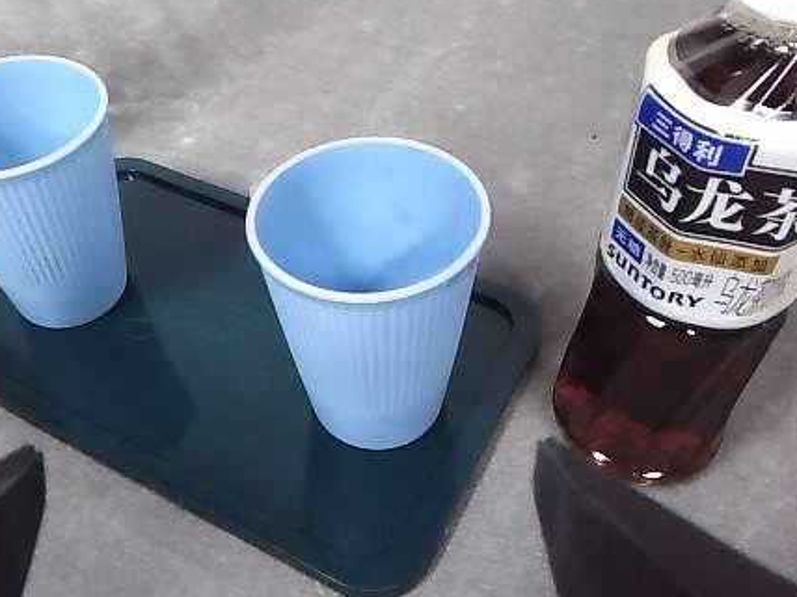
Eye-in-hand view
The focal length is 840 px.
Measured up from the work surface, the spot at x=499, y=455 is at 0.0 centimetres.
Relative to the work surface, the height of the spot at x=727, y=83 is 17.0 centimetres.
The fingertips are 19.6 centimetres off the work surface.
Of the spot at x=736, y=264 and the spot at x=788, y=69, the spot at x=736, y=264 is lower.
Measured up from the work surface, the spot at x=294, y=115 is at 0.0 centimetres.
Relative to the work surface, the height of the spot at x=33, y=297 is 3.0 centimetres.
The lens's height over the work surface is 30.7 centimetres.
